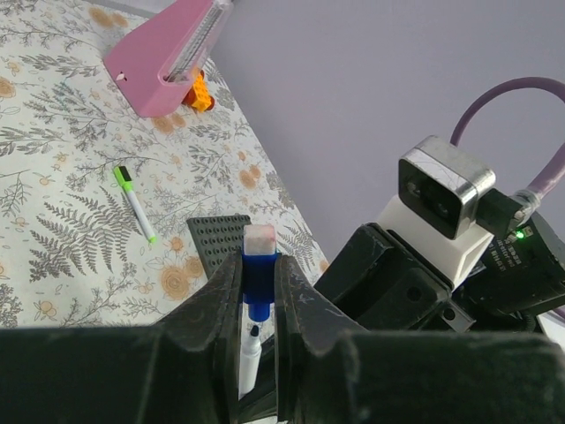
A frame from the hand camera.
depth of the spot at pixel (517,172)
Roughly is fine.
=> Approximately 65 centimetres.
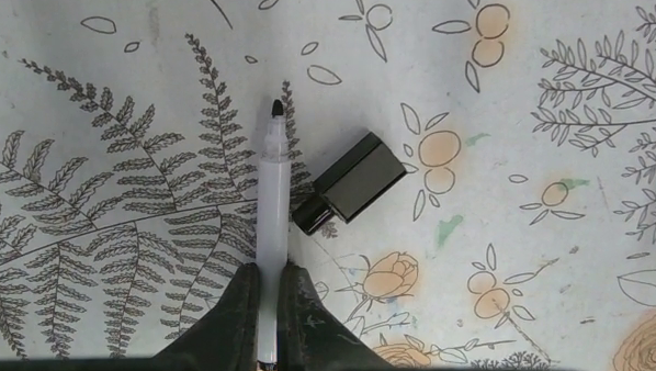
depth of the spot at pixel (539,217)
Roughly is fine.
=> Approximately 16 centimetres.
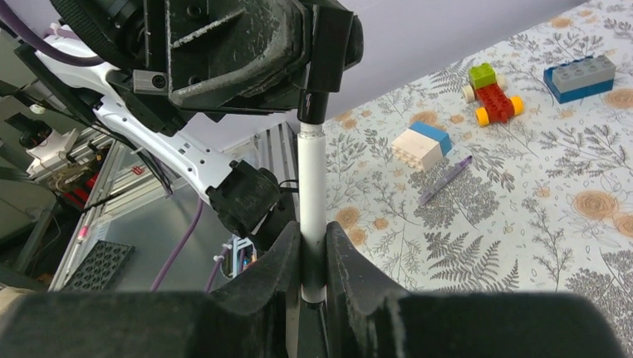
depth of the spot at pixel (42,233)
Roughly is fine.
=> Approximately 232 centimetres.
